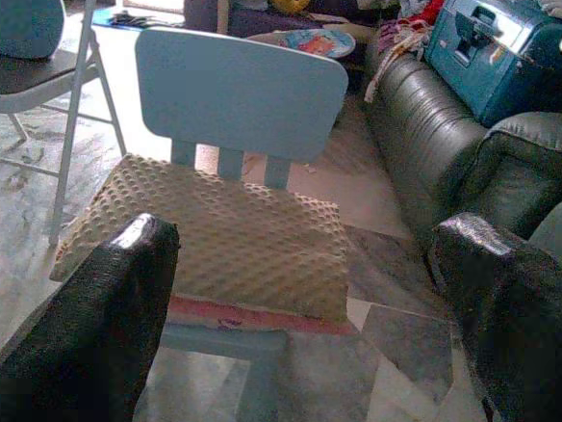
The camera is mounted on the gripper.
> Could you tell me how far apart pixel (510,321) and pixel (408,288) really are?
about 1159 millimeters
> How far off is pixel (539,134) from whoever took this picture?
about 785 millimeters
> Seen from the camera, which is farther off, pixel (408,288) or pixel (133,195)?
pixel (408,288)
